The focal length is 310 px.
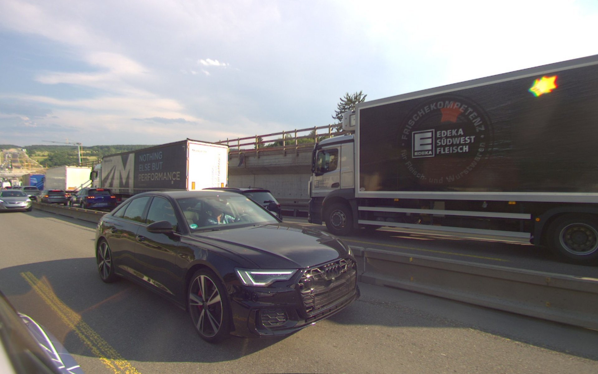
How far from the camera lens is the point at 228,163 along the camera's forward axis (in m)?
17.5

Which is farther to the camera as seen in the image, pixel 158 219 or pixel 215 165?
pixel 215 165

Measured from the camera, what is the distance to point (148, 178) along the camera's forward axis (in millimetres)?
19166

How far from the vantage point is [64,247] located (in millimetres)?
7989

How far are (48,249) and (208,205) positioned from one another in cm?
503

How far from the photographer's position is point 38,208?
22137 millimetres

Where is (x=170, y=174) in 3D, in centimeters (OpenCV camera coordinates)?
(-681, -64, 1715)

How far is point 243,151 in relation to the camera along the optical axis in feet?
78.6

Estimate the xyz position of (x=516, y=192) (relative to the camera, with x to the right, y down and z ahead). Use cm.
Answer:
(459, 12, 642)

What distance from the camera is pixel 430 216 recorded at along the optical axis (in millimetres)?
8102

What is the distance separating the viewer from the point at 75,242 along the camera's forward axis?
865 cm

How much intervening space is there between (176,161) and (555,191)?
15.8 metres

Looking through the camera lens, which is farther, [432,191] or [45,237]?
[45,237]

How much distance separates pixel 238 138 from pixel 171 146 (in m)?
7.42

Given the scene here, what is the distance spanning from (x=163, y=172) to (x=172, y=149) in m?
1.55

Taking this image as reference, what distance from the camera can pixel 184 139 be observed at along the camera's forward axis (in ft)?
51.9

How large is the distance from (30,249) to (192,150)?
359 inches

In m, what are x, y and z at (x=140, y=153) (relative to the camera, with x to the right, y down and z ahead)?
(-10.00, -2.06, 20.13)

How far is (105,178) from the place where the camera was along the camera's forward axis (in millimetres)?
24428

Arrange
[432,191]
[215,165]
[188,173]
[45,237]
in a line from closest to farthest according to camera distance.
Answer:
1. [432,191]
2. [45,237]
3. [188,173]
4. [215,165]

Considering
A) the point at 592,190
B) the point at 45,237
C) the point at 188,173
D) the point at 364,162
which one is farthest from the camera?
the point at 188,173

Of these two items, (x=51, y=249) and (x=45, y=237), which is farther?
(x=45, y=237)

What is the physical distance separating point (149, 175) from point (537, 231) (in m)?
18.8
